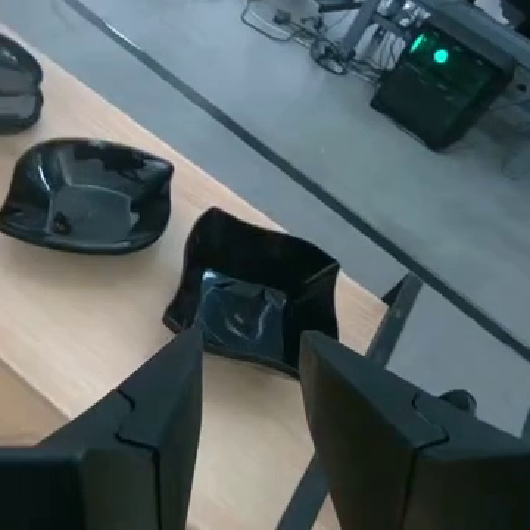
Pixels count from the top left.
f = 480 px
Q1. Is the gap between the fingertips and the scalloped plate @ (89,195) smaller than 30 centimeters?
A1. Yep.

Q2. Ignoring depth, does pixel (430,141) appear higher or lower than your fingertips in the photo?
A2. Higher.

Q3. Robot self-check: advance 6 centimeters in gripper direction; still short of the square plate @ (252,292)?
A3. Yep.

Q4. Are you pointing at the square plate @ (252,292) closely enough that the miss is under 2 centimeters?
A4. Nope.

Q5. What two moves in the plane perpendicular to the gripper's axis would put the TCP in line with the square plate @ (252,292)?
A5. 1.4 centimeters to the right, 4.8 centimeters down.

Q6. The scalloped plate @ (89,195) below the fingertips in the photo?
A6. Nope.

